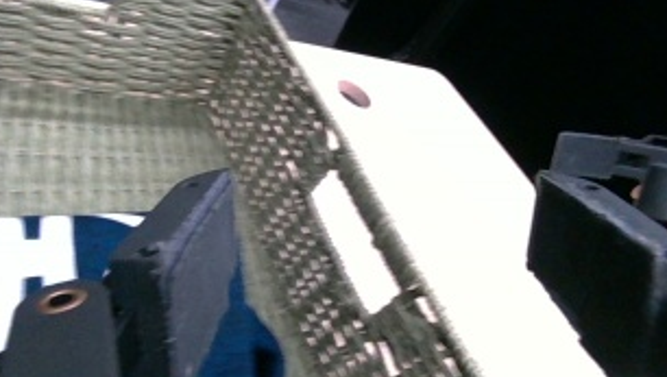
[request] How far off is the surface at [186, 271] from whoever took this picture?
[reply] 2.9 inches
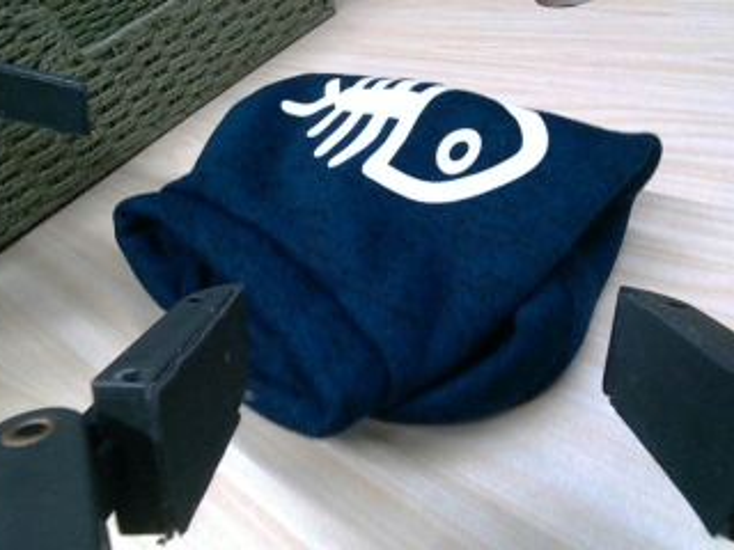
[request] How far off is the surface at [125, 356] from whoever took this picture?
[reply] 2.8 inches
